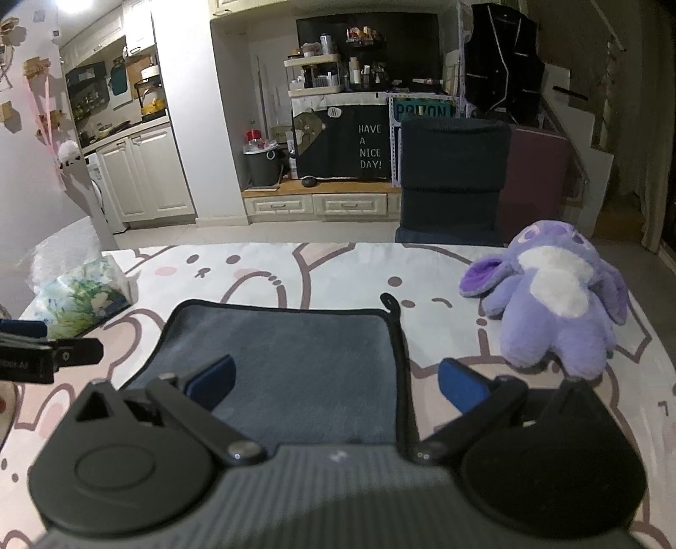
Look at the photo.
Q: Estimate the camera's range to the spot at <354, 73>.
A: 1.57 m
Q: Estimate the camera's range to the spot at <554, 174>.
A: 1.39 m
Q: Estimate the camera's range to the spot at <606, 248>.
A: 1.71 m
Q: Estimate the camera's range to the spot at <564, 229>.
A: 0.32 m
Q: Estimate the camera's range to the spot at <137, 68>.
A: 1.80 m
Q: Estimate the camera's range to the spot at <579, 284>.
A: 0.29 m
Q: i need the depth for the spot at <413, 302>
A: 0.39 m
Q: Please give distance of the spot at <579, 284> from the spot at <137, 68>.
A: 3.16 m
